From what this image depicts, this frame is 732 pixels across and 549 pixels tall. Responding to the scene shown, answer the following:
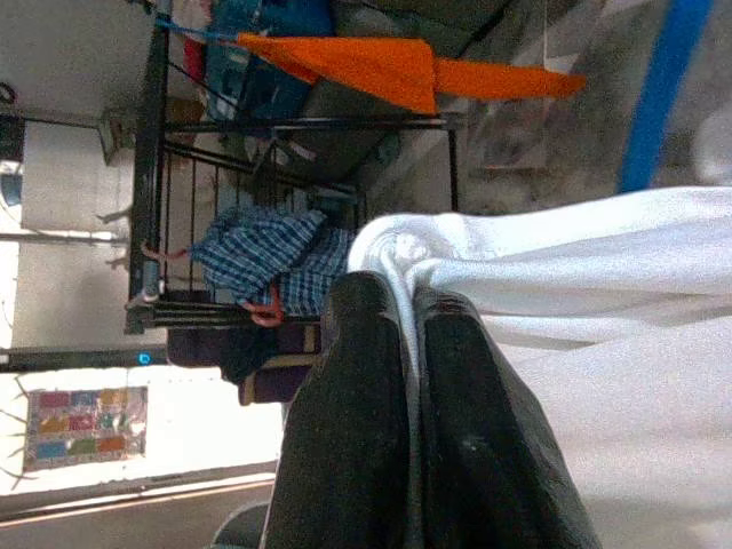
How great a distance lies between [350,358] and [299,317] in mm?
686

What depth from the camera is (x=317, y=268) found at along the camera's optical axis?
735 millimetres

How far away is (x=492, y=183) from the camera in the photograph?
3.679ft

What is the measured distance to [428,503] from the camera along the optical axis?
0.201 feet

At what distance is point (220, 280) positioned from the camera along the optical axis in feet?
2.250

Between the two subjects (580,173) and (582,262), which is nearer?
(582,262)

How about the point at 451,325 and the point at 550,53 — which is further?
the point at 550,53

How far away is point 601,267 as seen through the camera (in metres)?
0.107

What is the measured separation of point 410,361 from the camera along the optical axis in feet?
0.241

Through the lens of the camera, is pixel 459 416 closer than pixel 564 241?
Yes

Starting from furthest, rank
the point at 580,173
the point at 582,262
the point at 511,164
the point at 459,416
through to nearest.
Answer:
the point at 511,164, the point at 580,173, the point at 582,262, the point at 459,416

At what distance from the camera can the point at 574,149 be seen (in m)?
0.895

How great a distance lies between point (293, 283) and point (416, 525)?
66.5 centimetres

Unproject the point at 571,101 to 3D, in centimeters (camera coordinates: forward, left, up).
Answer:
(90.8, -40.3, 34.2)

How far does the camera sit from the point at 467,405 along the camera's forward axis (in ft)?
0.199

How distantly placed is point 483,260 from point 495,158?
107.6 centimetres

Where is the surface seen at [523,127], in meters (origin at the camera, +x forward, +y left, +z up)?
(1.026, -0.346, 0.327)

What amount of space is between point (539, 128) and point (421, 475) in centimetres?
104.3

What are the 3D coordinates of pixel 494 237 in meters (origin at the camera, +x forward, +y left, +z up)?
(0.112, -0.031, 0.009)

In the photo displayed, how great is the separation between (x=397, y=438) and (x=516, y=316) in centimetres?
6.4

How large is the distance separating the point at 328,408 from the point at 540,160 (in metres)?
1.021

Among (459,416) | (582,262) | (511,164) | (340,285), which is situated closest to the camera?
(459,416)

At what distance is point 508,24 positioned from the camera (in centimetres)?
108.1
